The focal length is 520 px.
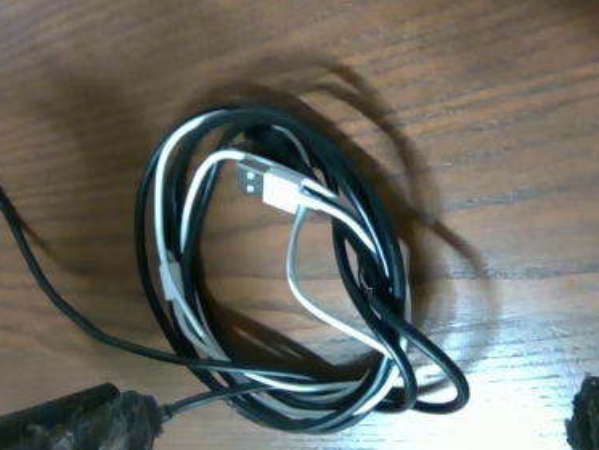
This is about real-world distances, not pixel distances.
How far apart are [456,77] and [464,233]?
5.7 cm

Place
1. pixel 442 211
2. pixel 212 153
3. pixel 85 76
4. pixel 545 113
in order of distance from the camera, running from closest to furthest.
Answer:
pixel 545 113, pixel 442 211, pixel 212 153, pixel 85 76

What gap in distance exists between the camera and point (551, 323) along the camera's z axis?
18.4 centimetres

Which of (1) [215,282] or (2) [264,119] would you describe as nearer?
(2) [264,119]

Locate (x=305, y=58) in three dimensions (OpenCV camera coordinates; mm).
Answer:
(3, -66, 212)

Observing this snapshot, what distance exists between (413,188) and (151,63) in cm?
13.3

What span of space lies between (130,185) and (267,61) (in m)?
0.094

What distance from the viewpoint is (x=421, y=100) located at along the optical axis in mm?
194

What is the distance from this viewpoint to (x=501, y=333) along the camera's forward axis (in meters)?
0.193

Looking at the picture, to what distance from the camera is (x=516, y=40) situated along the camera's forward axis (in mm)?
177

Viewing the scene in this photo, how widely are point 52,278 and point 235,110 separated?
15.4 centimetres

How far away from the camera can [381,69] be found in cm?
19.9

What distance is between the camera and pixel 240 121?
219mm

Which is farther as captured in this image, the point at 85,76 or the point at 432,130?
the point at 85,76

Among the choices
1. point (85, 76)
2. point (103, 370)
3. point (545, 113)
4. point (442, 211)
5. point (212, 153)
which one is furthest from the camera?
point (103, 370)

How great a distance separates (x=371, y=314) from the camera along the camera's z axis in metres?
0.197

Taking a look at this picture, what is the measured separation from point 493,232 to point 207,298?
13.6cm

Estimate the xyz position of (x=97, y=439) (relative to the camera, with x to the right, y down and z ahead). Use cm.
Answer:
(-3.2, 3.4, 8.5)

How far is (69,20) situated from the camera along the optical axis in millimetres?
262

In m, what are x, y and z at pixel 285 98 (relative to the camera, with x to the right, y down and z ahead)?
(-0.005, -0.052, 0.219)

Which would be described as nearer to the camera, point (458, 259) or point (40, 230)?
point (458, 259)

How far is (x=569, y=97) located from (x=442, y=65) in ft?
0.150

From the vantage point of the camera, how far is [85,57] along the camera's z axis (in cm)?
26.2
